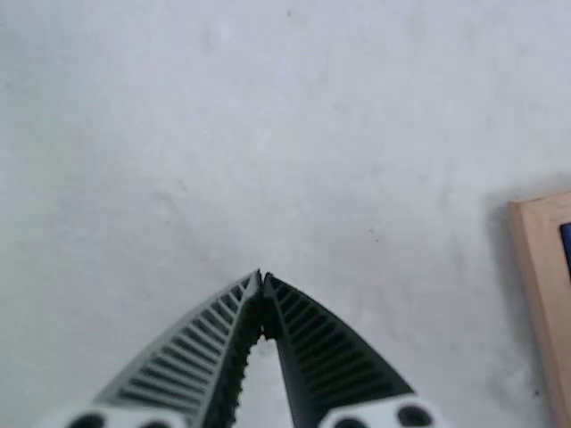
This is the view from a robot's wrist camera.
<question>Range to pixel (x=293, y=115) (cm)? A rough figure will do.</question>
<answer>12cm, roughly.</answer>
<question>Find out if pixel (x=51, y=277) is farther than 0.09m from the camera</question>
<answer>yes</answer>
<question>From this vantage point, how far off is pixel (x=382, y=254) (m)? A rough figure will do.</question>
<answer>Close to 0.12m.</answer>
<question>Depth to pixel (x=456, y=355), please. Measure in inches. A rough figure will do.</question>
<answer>It's 5in away.</answer>
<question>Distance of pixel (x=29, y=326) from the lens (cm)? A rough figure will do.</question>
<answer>Approximately 14cm.</answer>
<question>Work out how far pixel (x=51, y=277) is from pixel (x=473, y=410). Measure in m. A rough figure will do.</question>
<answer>Straight line: 0.14m.</answer>
